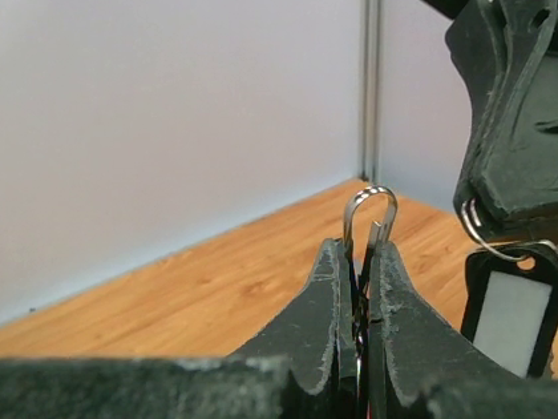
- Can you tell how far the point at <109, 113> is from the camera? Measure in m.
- Approximately 0.762 m.
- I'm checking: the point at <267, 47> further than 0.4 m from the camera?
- Yes.
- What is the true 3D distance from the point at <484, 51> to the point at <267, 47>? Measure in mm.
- Approximately 724 mm.
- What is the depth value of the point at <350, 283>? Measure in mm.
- Approximately 112 mm.
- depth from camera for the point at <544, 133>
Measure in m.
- Approximately 0.145 m.
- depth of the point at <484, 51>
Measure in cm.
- Approximately 19.7 cm.
